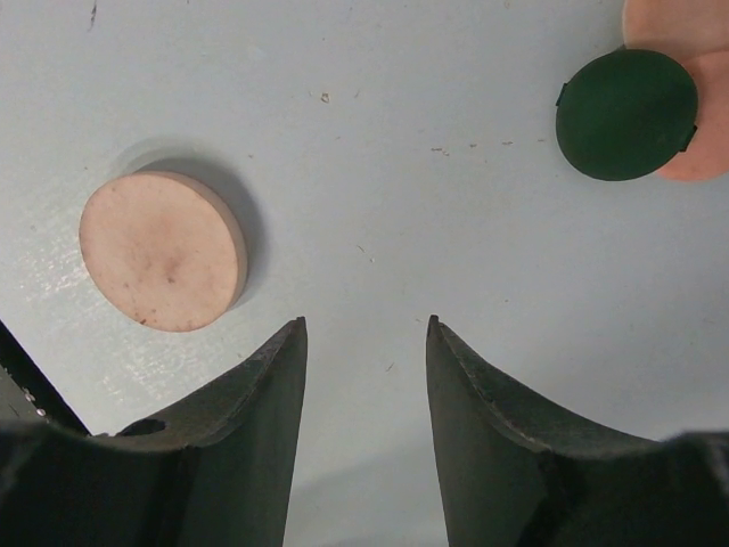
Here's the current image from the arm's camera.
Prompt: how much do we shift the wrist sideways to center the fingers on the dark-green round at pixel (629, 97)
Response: Right by 10.4 cm.

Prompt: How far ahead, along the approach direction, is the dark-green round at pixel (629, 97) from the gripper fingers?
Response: About 9.4 cm.

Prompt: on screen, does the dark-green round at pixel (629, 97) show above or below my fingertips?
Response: Above.

